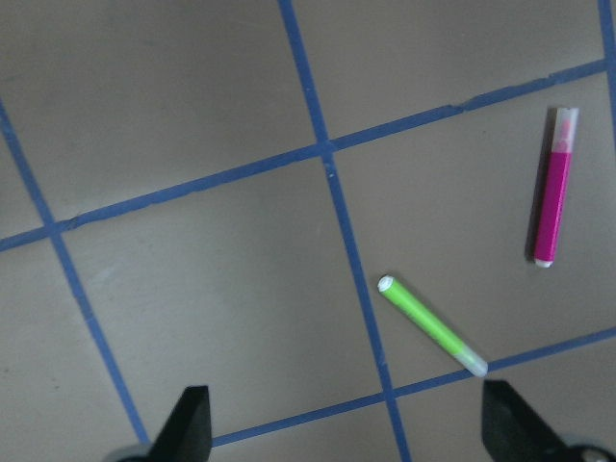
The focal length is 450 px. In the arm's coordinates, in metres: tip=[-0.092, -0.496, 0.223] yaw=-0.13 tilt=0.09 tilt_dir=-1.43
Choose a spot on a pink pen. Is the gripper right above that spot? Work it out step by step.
Pink pen: at (554, 192)
Where the gripper would land: (317, 246)
Error right in the picture ≈ 0.197 m
Error up in the picture ≈ 0.044 m
Picture right, in the arm's axes = (cos(yaw), sin(yaw)) = (cos(-0.13), sin(-0.13)) = (0.992, -0.130)
Picture up, in the arm's axes = (-sin(yaw), cos(yaw)) = (0.130, 0.992)
Move = error right × picture right + error up × picture up = 0.197 × (0.992, -0.130) + 0.044 × (0.130, 0.992) = (0.201, 0.018) m
Target = tip + move = (-0.092, -0.496) + (0.201, 0.018) = (0.109, -0.478) m
Distance to move = √(0.201² + 0.018²) = 0.202 m
Lined up (within 0.02 m)? 0.202 ≥ 0.02, so no
